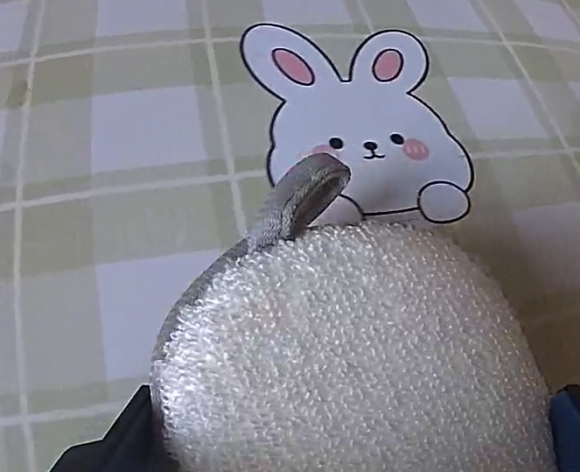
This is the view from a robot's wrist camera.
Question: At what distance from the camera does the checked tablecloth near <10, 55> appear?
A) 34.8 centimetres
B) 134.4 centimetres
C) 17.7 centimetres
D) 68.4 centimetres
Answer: C

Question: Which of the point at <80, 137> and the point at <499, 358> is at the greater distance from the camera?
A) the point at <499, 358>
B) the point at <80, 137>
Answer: B

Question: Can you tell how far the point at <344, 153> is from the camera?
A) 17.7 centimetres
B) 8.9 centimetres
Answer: A

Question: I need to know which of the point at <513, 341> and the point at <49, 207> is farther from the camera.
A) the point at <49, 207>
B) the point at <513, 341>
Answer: A

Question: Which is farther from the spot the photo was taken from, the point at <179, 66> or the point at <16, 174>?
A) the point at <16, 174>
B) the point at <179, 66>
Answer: B

